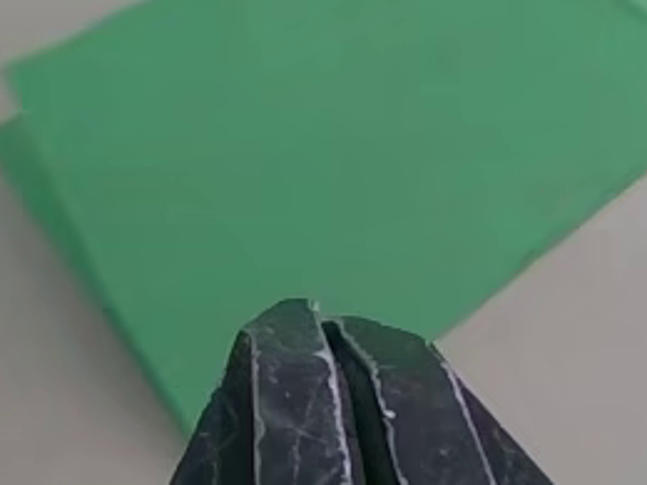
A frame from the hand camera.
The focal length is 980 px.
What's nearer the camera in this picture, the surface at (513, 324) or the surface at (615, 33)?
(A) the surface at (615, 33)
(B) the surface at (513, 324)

(B) the surface at (513, 324)

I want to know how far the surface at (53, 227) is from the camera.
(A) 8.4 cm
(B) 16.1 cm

(B) 16.1 cm

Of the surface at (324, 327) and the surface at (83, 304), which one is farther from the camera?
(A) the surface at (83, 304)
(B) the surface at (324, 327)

(A) the surface at (83, 304)

